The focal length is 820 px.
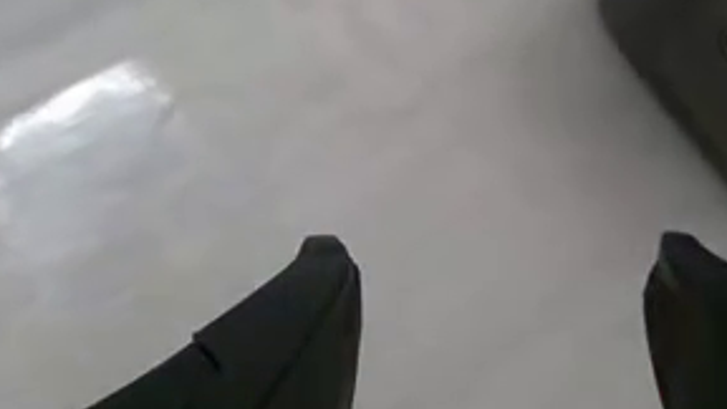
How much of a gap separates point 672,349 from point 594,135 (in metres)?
0.220

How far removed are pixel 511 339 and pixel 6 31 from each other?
0.628 ft

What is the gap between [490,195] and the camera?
11.43 inches

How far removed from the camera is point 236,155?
0.266 metres

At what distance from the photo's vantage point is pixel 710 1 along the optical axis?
264mm

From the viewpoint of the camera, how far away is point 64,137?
0.252 m

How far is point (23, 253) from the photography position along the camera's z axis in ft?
0.811

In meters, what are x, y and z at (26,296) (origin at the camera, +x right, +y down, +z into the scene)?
(-0.097, 0.026, 0.247)

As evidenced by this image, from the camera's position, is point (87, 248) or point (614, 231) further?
point (614, 231)

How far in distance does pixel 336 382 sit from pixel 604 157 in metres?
0.237

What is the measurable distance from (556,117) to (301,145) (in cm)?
9.7

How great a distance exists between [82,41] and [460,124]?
0.419 ft

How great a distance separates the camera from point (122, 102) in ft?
0.844

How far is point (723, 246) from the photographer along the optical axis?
317 mm

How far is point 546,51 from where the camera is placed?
0.301 meters

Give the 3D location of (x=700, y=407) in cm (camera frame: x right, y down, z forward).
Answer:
(3.6, 2.2, 8.7)

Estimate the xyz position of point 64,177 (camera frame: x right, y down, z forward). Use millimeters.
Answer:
(-89, -8, 251)

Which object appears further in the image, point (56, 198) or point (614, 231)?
point (614, 231)

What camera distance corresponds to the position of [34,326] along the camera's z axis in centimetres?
24.7

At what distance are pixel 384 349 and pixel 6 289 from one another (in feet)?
0.382
